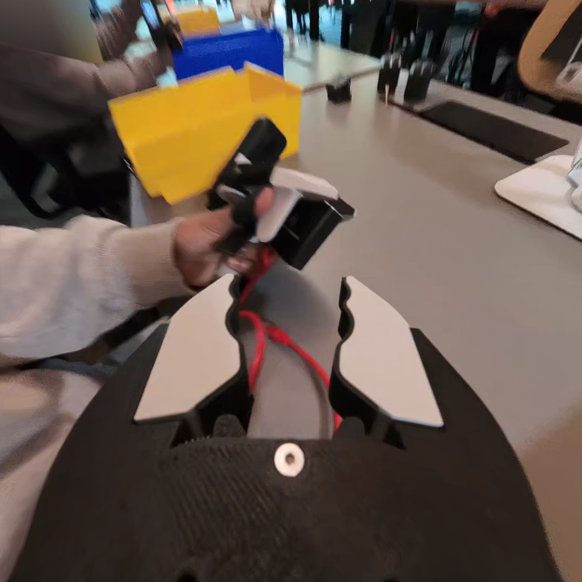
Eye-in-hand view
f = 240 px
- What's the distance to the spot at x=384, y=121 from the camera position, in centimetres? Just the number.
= 53.0
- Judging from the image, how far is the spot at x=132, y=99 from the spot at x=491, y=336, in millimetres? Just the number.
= 650
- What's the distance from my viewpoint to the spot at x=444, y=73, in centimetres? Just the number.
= 245.9
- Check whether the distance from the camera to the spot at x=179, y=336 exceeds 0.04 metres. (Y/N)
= Y
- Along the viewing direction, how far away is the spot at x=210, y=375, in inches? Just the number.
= 2.8
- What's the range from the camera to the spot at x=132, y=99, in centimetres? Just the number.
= 43.9
